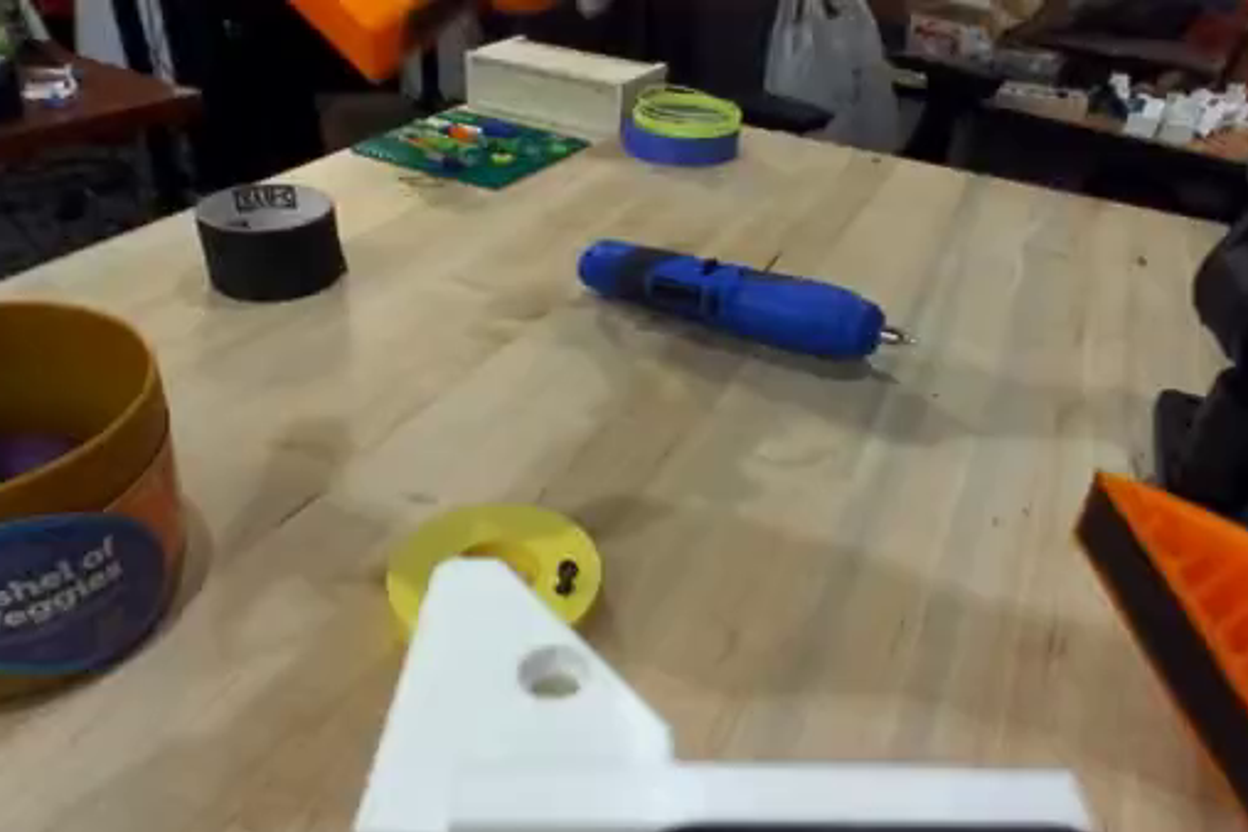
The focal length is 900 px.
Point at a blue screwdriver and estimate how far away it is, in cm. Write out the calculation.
Pixel: (734, 294)
Edges: (578, 269), (891, 334)
Span in pixels = sqrt((891 - 578)^2 + (334 - 269)^2) = 320 px
Physical span: about 21.0 cm
Distance from the camera = focal length * physical span / span in pixels = 900 * 21.0 / 320 = 59.1 cm
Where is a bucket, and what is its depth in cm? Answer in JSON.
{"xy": [23, 515], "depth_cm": 27.6}
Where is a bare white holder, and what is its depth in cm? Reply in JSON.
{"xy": [532, 715], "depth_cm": 12.3}
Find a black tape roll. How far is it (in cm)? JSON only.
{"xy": [269, 242], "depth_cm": 56.1}
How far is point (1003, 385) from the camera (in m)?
0.568
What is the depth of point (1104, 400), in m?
0.563
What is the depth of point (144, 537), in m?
0.324
